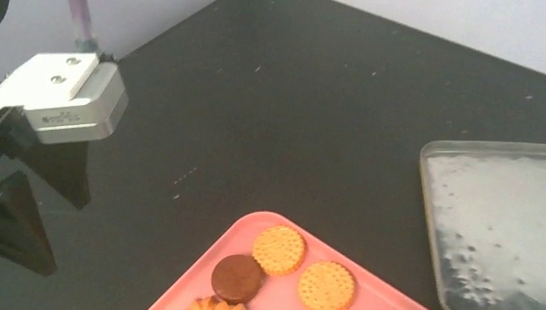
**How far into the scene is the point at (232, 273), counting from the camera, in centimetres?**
35.6 cm

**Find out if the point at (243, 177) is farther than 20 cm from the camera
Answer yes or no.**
yes

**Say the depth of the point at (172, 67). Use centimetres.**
60.7 cm

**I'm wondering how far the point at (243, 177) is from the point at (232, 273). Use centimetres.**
12.6 cm

